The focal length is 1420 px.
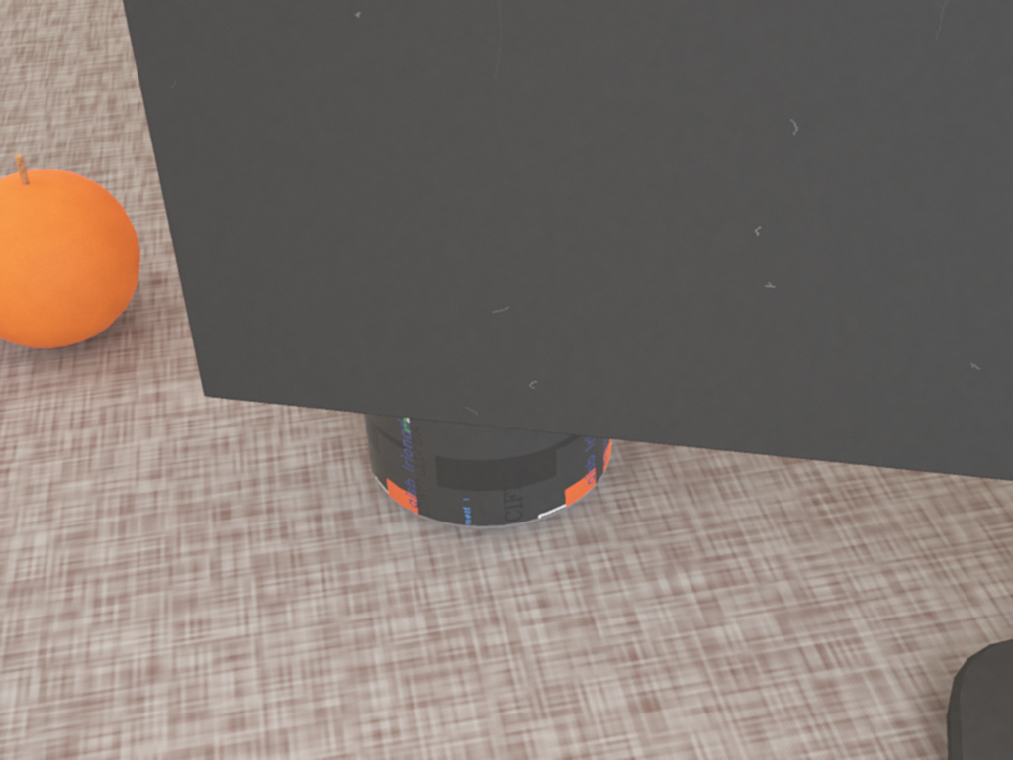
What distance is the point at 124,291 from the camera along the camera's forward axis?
48.3 centimetres

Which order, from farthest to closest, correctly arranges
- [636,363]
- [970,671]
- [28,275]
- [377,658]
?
[28,275], [377,658], [970,671], [636,363]

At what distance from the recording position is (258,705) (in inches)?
14.25

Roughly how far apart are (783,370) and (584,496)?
19.8 cm

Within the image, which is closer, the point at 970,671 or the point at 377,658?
the point at 970,671

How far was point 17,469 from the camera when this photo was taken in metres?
0.442

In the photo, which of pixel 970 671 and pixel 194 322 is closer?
pixel 194 322

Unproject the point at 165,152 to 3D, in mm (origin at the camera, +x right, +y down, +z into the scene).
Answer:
(-53, -35, 222)

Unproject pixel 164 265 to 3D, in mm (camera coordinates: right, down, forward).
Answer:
(-129, -43, 538)

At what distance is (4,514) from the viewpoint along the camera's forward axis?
0.426 metres

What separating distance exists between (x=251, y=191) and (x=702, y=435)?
0.082 meters

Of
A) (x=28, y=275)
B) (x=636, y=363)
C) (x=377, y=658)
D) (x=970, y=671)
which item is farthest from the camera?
(x=28, y=275)

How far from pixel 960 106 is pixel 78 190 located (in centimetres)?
35.0

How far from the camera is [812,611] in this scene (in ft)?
1.249

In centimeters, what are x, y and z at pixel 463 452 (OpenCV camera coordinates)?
(-1.2, 2.0, 39.0)

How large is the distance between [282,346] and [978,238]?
0.113 metres

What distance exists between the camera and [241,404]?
46.5 centimetres

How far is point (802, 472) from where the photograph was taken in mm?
427

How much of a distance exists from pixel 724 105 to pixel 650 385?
1.98 inches

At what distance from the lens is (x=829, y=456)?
22.9 cm

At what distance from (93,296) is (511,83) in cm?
30.2

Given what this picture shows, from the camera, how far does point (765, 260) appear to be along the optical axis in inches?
8.28

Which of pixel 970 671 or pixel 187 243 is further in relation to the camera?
pixel 970 671
